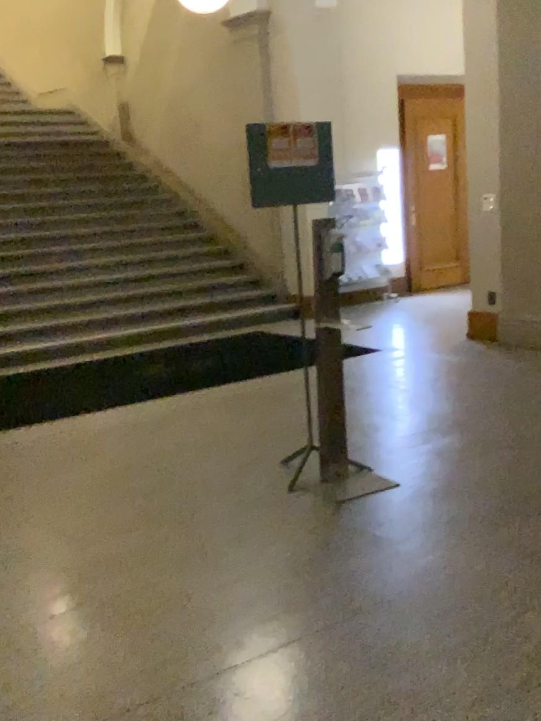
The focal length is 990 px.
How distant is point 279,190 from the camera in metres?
4.79

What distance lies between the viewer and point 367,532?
4.22m

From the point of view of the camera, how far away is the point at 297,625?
342 centimetres

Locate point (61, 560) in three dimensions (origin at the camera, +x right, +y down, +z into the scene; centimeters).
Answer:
(-87, 84, 416)

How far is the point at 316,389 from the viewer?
4.96m

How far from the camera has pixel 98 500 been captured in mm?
4905

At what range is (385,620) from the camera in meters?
3.40

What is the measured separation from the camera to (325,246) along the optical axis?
15.9 ft

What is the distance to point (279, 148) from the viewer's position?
4769mm

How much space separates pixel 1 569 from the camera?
4105 mm
